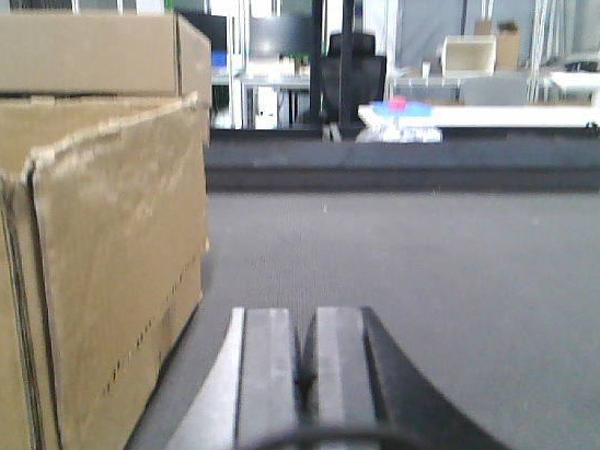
<question>What's the distance from my viewpoint to the dark blue-grey carpet at pixel (475, 284)? Reply in plain English.</question>
<answer>In this image, the depth of the dark blue-grey carpet at pixel (475, 284) is roughly 573 millimetres.</answer>
<question>Could you estimate how far the spot at pixel (127, 239) is from the camera? Reply in plain English.</question>
<answer>From where the picture was taken, the spot at pixel (127, 239) is about 323 millimetres away.</answer>
<question>Measured from the camera, is the spot at pixel (168, 346) farther than the spot at pixel (163, 93)? (Y/N)</question>
<answer>N</answer>
<question>which of the spot at pixel (382, 371) and the spot at pixel (136, 78) does the camera see from farther away
Reply in plain English.</question>
<answer>Given the spot at pixel (382, 371) and the spot at pixel (136, 78), the farther one from the lens is the spot at pixel (136, 78).</answer>
